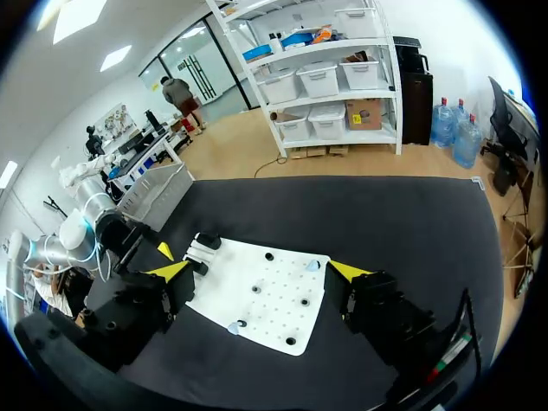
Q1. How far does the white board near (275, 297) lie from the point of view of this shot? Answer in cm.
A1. 25.1 centimetres

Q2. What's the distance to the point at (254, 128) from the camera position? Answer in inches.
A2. 103.9 inches

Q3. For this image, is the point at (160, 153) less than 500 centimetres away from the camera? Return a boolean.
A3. true

